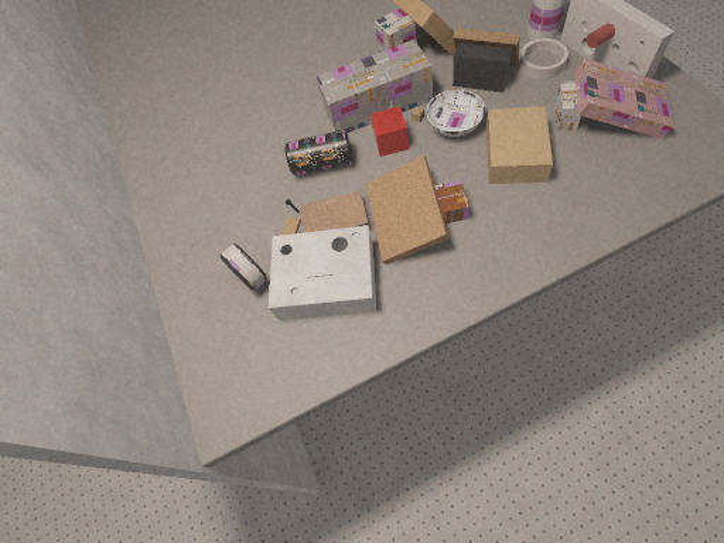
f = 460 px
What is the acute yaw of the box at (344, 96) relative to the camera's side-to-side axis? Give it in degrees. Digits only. 19
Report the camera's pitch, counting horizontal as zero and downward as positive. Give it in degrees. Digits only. 61
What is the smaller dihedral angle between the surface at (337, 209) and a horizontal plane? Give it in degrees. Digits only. 0
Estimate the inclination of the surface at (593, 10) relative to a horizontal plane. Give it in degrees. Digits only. 90
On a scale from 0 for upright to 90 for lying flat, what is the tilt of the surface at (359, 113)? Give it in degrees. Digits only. 0
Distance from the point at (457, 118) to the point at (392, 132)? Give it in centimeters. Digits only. 15
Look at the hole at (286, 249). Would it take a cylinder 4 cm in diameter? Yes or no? No.
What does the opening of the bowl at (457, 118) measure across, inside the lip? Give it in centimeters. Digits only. 11
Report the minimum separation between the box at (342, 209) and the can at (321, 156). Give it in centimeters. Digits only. 7
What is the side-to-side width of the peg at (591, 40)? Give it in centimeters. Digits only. 3
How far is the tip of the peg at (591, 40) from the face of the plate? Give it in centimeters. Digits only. 4
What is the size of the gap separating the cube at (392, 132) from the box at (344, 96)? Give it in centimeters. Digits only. 3
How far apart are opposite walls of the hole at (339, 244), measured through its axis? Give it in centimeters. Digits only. 3
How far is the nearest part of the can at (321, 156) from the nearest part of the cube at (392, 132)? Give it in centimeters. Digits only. 5
